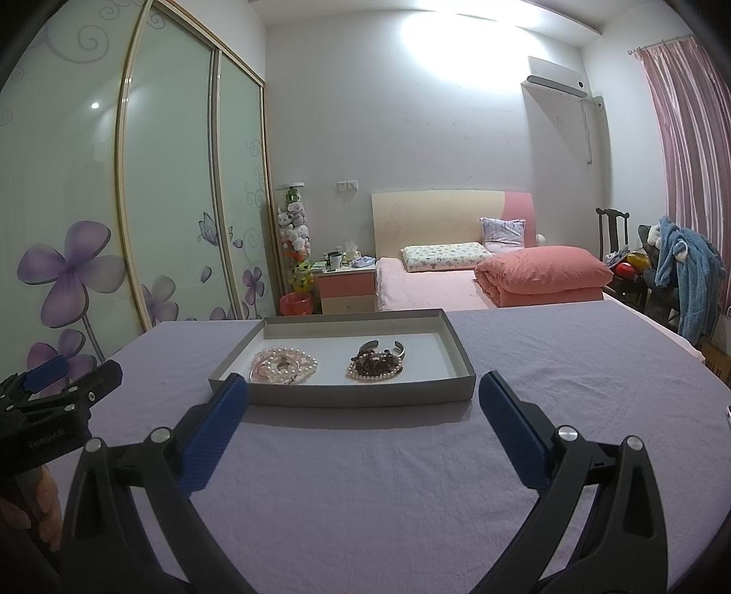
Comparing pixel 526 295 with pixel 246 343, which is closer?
pixel 246 343

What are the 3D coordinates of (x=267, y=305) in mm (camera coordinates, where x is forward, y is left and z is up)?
(2167, 780, -59)

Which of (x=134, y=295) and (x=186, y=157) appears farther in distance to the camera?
(x=186, y=157)

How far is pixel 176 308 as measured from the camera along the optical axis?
1102 millimetres

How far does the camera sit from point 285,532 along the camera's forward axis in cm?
15.4

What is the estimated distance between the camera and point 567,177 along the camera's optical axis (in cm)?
202.9

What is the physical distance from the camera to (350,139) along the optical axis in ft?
6.865

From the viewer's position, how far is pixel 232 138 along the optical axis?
1.545 m

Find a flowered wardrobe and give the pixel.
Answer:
[91, 206]

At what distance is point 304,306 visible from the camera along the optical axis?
6.983 feet

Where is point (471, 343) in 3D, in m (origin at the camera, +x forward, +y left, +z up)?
(0.415, -0.168, -0.072)

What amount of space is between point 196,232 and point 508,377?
1.510 meters

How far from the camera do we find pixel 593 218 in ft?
6.937

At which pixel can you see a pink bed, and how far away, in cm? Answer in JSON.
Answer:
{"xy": [438, 283], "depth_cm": 165.0}

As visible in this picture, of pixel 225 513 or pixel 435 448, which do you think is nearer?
pixel 225 513

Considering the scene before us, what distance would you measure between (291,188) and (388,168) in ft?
2.667

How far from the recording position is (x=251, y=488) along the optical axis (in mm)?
194

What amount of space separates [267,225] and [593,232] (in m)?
3.217

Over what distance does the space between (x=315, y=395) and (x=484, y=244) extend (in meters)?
2.183
